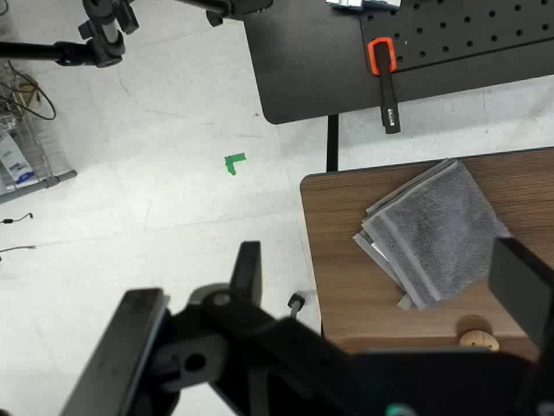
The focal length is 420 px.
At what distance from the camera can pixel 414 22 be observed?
0.53 metres

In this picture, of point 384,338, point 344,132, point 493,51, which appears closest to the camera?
point 493,51

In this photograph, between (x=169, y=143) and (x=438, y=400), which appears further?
(x=169, y=143)

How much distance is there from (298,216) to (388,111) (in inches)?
37.28

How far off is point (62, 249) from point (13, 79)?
0.66m

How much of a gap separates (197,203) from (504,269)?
147.2 centimetres

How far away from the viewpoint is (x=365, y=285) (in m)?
0.67

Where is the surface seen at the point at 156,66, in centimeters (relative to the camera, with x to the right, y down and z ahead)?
(-39.5, -46.7, 142.7)

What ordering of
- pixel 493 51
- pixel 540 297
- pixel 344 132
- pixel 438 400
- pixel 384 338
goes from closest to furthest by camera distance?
pixel 438 400 < pixel 540 297 < pixel 493 51 < pixel 384 338 < pixel 344 132

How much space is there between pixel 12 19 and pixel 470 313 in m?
1.64

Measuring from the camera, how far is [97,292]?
5.948 feet

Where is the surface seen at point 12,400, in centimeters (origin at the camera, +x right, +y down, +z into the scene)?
(-129.0, 94.2, 216.9)

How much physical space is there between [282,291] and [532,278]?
151.6 cm

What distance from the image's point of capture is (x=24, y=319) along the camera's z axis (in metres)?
1.96

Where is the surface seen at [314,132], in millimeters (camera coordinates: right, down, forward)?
(124, -245, 1370)

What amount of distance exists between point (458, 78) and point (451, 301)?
336mm

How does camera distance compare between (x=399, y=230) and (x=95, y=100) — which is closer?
(x=399, y=230)

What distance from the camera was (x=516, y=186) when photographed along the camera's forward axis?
566 mm

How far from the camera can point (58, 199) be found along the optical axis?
1.70 m

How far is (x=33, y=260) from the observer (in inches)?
72.21

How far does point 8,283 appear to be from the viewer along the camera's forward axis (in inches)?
75.23

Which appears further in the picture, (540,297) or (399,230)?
(399,230)

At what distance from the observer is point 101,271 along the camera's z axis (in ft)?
5.81
